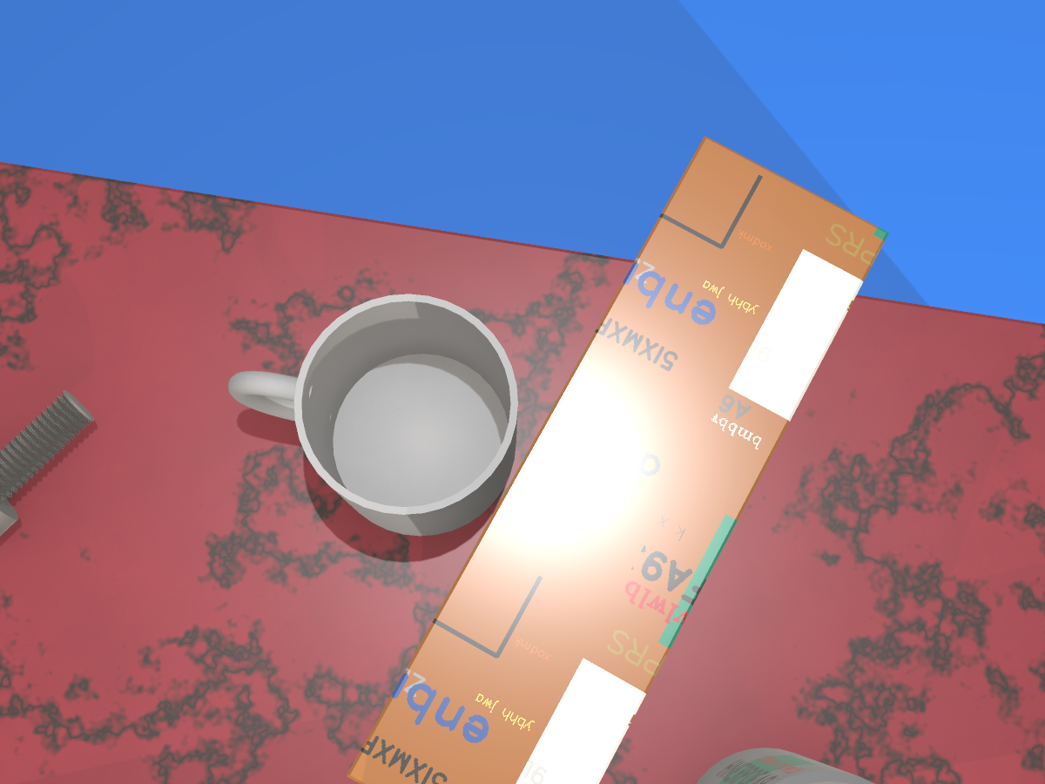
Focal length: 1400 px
Q1. Camera-to-box at (628, 487) range? In mm, please. Number only.
A1. 372

Q2. Give the depth of the spot at pixel (492, 2) relative to the camera. In mm, please. Number only.
A2. 1411

Q3. Tell me the distance from the camera to the mug at (401, 412). In mm, please. Number only.
A3. 663

Q4. Is the camera more than 1000 millimetres away from the bolt at (37, 449)?
A4. nope

Q5. depth from camera for the spot at pixel (64, 170)
In mm, please. Number only.
A5. 1374

